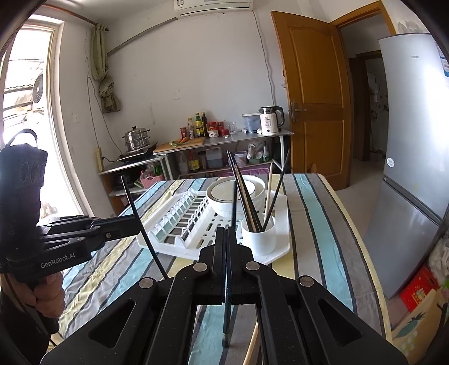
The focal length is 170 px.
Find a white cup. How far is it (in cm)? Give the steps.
Pixel: (262, 243)
Edge pixels: (242, 237), (275, 235)
Size in pixels = √((275 − 242)² + (237 − 235)²) = 33 px
Actual size ≈ 6.4 cm
Depth = focal length × actual size ÷ size in pixels = 170 × 6.4 ÷ 33 = 33.0 cm
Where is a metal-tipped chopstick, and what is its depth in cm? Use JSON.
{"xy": [270, 210], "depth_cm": 33.6}
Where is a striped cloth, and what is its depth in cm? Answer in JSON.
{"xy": [328, 250], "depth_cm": 30.1}
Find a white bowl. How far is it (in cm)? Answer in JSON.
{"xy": [223, 208], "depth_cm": 40.2}
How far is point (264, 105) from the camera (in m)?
1.650
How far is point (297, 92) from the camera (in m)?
1.266
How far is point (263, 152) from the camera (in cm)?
173.2
